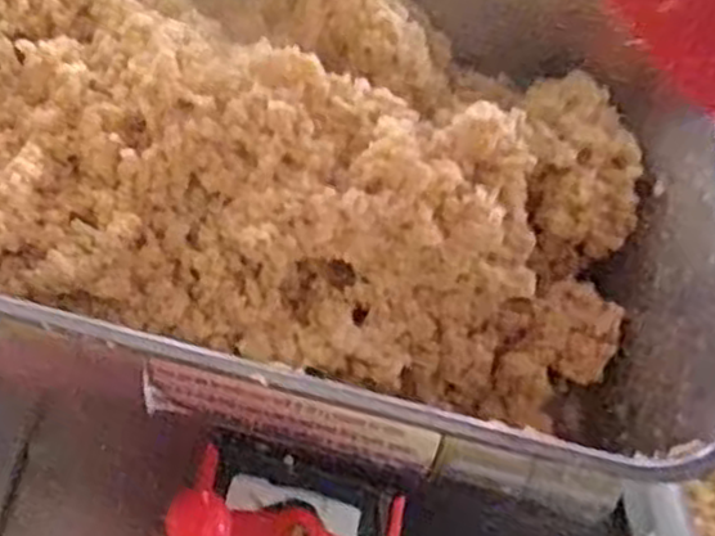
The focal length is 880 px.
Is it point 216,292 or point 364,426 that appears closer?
point 216,292

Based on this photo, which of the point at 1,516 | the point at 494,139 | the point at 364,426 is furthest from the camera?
the point at 1,516

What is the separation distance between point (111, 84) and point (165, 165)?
0.039 metres

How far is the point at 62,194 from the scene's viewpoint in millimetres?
293

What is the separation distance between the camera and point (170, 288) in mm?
298

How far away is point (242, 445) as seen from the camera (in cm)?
36.7

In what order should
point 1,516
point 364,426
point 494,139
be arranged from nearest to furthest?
point 494,139
point 364,426
point 1,516

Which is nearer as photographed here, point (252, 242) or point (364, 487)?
point (252, 242)

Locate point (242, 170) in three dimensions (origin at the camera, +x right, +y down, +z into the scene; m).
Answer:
(-0.039, -0.033, 0.300)

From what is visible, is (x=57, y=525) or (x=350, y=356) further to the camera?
(x=57, y=525)

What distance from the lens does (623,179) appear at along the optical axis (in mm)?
355

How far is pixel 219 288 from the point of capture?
11.73 inches

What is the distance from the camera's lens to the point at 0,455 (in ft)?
1.598

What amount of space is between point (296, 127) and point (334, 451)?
5.38 inches

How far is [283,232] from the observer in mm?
294

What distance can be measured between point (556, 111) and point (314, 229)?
11.9 centimetres

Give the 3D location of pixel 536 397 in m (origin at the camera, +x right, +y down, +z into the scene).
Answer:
(0.056, 0.043, 0.336)

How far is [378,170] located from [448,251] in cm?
3.6

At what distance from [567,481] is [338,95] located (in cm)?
17.3

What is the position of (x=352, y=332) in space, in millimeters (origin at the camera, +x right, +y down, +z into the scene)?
(-3, 19, 290)

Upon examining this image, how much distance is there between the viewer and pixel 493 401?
0.338m

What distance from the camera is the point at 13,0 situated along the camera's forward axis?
1.019 feet

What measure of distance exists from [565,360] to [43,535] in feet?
1.058
